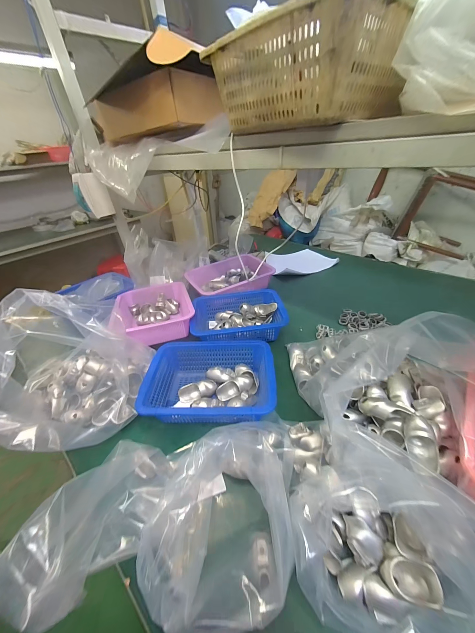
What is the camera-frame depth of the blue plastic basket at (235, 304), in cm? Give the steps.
Edge pixels: (192, 317), (289, 319)
Physical span across the view ≈ 28.7 cm
Apparent span = √((289 − 192)² + (319 − 317)²) = 97 px
Focal length ≈ 240 px
Distance = focal length × physical span / apparent span = 240 × 28.7 / 97 = 71.0 cm
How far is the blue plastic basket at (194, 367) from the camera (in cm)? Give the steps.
Edge pixels: (140, 386), (276, 386)
Physical span across the view ≈ 30.6 cm
Apparent span = 276 − 140 = 136 px
Distance = focal length × physical span / apparent span = 240 × 30.6 / 136 = 54.0 cm
